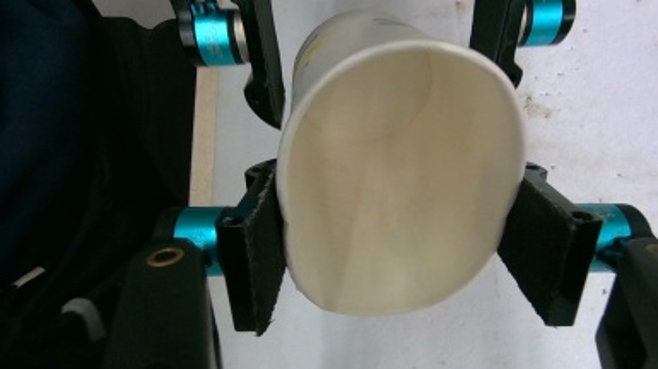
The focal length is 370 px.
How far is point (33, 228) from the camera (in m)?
0.236
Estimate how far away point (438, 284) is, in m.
0.103
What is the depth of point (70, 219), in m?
0.255
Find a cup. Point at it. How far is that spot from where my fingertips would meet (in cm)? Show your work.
Where the fingertips would meet: pixel (391, 226), depth: about 11.2 cm
Cup: pixel (400, 164), depth: about 13.5 cm
Forward = object depth - fingertip depth = 13.5 - 11.2 = 2.3 cm
Right of the fingertips: about 0.5 cm
Down from the fingertips: about -2.1 cm
Total distance = sqrt(forward^2 + right^2 + down^2) = sqrt(2.3^2 + 0.5^2 + (-2.1)^2) = 3.2 cm
